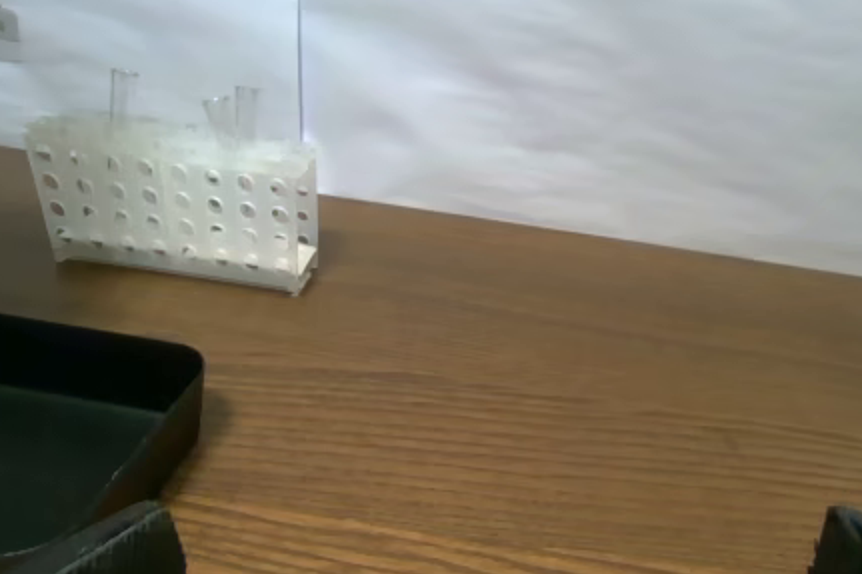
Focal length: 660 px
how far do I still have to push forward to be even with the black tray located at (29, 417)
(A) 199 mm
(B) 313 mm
A

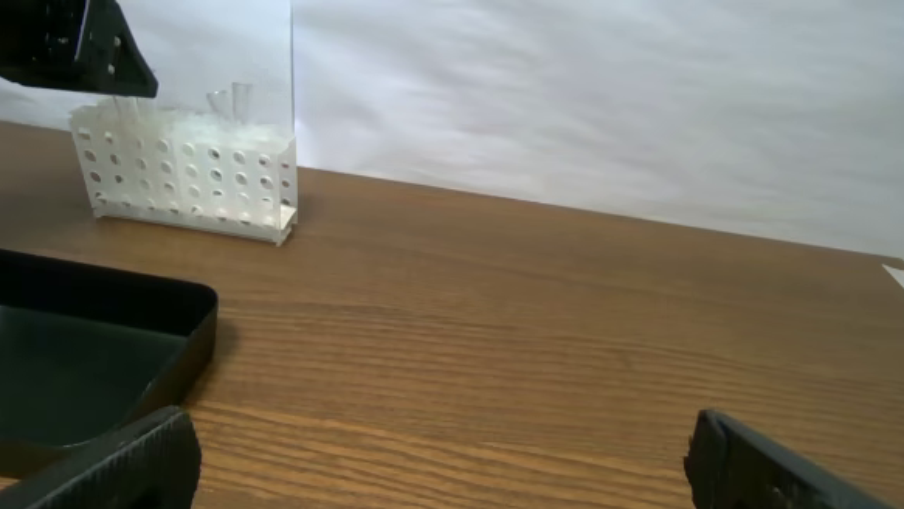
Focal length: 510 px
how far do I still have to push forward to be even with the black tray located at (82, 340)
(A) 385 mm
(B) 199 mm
B

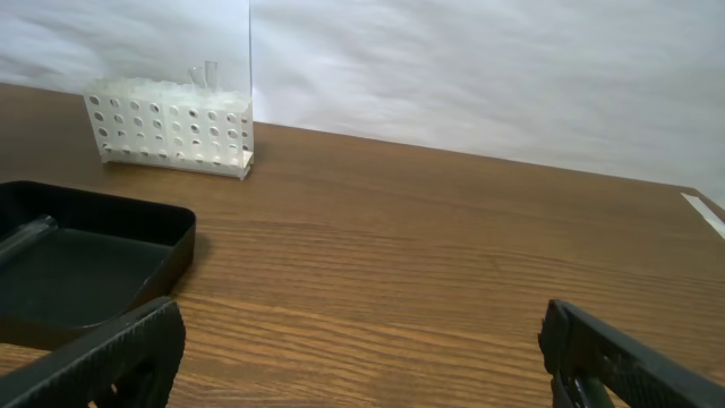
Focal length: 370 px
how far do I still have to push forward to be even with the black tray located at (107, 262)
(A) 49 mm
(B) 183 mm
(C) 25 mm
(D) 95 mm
B

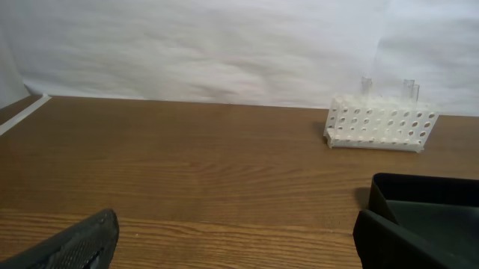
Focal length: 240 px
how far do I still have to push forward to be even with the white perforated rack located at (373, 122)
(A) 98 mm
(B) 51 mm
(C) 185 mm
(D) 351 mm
D

